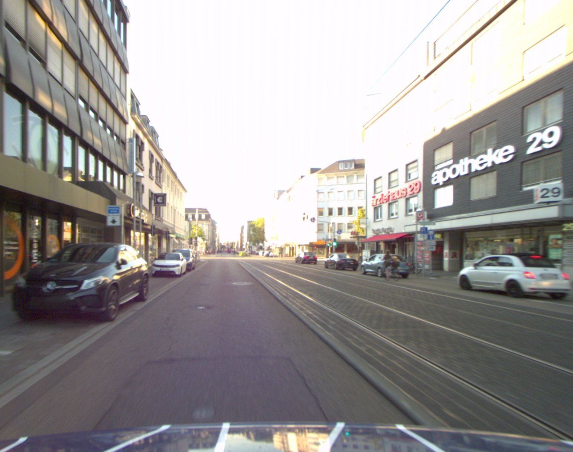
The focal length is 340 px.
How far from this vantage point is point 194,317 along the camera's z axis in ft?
26.4

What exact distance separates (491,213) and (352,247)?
5404cm

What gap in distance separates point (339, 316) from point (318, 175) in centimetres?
6250

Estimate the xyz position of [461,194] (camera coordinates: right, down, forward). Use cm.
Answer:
(1173, -201, 2649)

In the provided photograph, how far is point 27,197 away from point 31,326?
3.72 meters

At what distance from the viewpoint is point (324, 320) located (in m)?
7.63

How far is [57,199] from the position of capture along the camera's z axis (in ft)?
30.6

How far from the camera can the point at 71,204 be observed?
10.1 m

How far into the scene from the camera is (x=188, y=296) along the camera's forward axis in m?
11.4

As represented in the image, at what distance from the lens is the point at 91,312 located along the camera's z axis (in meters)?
5.89

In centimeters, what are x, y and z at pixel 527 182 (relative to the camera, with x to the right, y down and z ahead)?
(1272, -220, 2151)

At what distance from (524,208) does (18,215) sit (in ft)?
80.3

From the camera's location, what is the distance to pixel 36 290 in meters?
6.49

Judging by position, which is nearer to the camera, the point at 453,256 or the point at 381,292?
the point at 381,292

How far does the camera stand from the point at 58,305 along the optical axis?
18.3ft

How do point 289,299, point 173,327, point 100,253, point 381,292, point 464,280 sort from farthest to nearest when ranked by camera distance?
point 464,280 → point 381,292 → point 289,299 → point 100,253 → point 173,327

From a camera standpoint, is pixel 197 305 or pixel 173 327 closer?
pixel 173 327

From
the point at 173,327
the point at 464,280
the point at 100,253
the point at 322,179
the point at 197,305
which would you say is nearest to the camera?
the point at 173,327

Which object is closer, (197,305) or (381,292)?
(197,305)

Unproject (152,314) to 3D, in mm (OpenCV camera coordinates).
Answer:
(-3526, 2313, 8136)

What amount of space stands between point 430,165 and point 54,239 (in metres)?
27.5

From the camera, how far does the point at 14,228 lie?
944 centimetres

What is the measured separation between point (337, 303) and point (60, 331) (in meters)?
7.34
